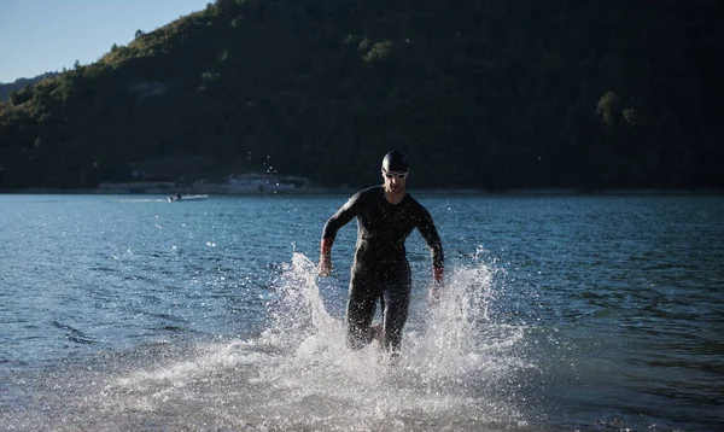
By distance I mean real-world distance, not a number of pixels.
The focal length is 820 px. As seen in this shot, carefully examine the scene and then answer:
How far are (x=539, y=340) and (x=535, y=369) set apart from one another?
276 centimetres

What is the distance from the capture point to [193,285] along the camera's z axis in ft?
84.2

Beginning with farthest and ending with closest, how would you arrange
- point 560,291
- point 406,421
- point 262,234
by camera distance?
1. point 262,234
2. point 560,291
3. point 406,421

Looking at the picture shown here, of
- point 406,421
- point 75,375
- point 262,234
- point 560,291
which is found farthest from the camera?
point 262,234

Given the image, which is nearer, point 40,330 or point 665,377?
point 665,377

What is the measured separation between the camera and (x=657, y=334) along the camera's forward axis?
53.8 feet

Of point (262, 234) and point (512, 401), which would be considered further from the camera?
point (262, 234)

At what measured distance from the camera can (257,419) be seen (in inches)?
393

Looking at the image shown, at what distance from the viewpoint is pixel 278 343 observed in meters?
15.4

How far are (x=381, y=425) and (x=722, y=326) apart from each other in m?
10.6

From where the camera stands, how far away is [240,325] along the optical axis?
17.7 m

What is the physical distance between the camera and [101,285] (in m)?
25.8

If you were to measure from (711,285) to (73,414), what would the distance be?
68.9ft

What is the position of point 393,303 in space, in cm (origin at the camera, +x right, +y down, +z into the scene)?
(44, 121, 1132)

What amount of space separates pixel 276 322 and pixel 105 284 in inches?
402

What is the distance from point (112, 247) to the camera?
4372cm

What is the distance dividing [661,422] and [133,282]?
19.8 metres

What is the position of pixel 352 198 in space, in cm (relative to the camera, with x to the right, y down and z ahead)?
(-12, -24, 1111)

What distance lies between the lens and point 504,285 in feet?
85.4

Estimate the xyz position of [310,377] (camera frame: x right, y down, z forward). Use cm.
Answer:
(-77, 241, 1229)

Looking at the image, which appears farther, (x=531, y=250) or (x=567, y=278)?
(x=531, y=250)

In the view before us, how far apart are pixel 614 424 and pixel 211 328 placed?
9478 mm

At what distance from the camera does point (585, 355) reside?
1441 cm
